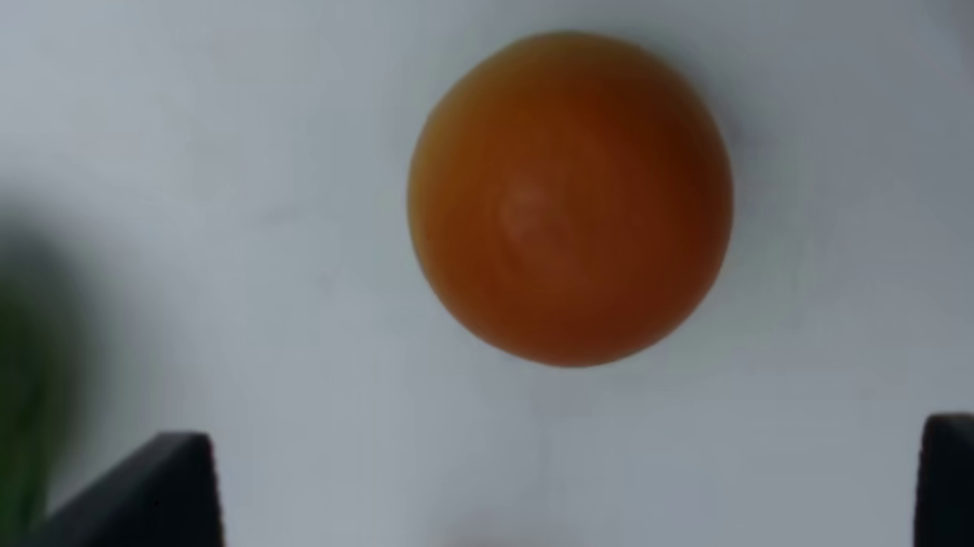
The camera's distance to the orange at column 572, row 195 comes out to 17.9 cm.
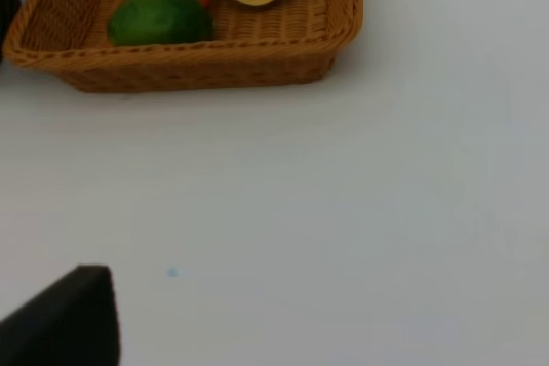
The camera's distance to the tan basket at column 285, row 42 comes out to 47.9 cm.
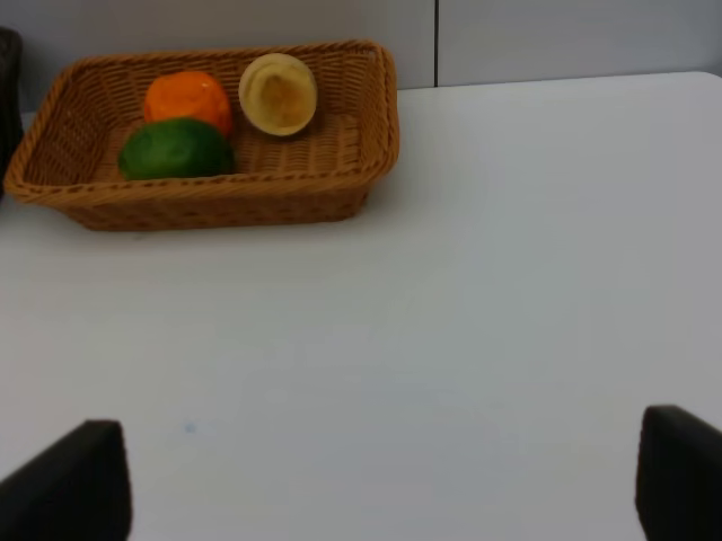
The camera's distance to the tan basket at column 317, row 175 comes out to 48.1 cm.
